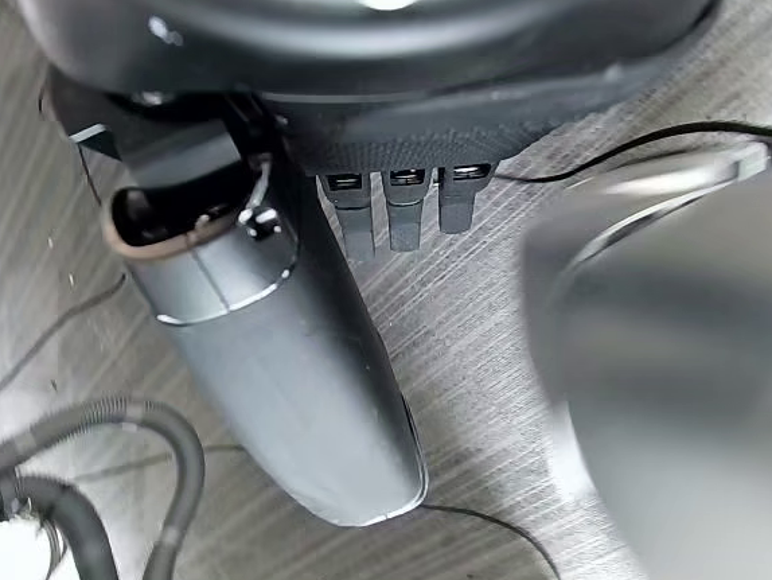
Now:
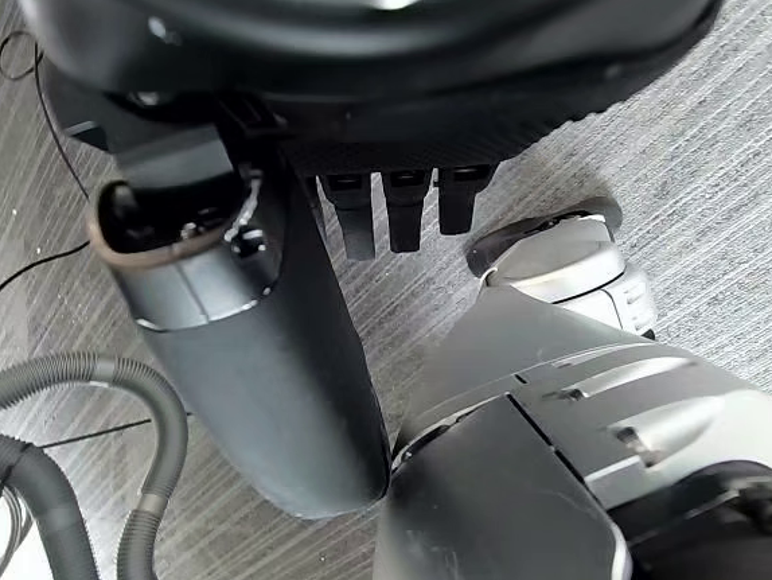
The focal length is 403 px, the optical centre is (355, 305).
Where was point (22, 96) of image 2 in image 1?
[61, 137]
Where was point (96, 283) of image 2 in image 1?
[123, 312]
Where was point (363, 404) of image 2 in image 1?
on the gripper
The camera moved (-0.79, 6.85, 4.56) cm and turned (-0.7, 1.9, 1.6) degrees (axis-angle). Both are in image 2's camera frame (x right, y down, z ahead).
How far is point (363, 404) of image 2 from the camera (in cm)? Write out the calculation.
Same point in image 1: it moves with the camera, so can't triangulate
Estimated depth: about 8.6 cm
